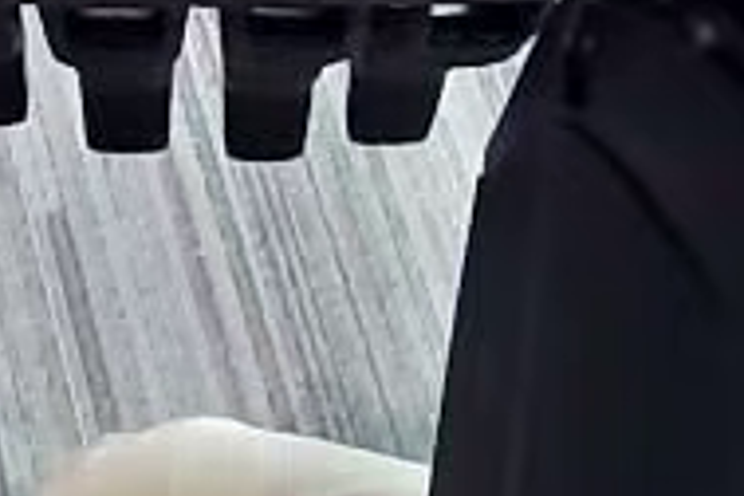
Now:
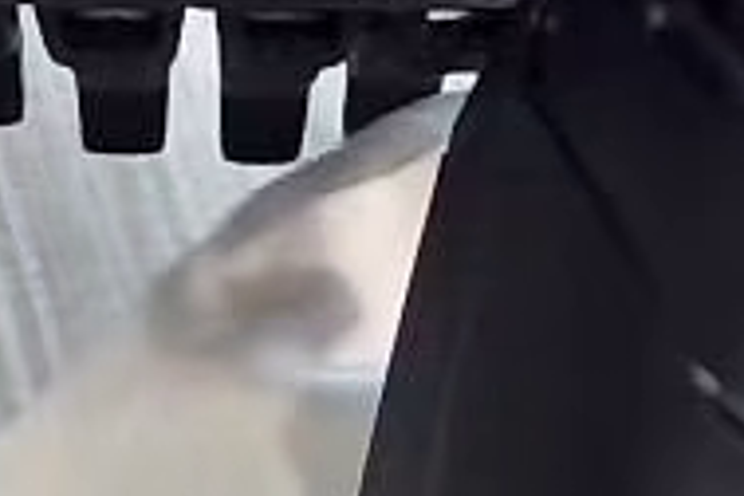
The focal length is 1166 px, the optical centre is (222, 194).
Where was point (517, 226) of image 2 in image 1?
on the gripper
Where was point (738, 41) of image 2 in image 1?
on the gripper
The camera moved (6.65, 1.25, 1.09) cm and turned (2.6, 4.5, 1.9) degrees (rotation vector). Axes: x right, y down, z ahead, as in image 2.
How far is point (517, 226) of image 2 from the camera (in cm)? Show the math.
Same point in image 1: it moves with the camera, so can't triangulate
Estimated depth ≈ 6.2 cm
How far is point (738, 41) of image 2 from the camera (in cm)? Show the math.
Same point in image 1: it moves with the camera, so can't triangulate
Estimated depth ≈ 5.5 cm
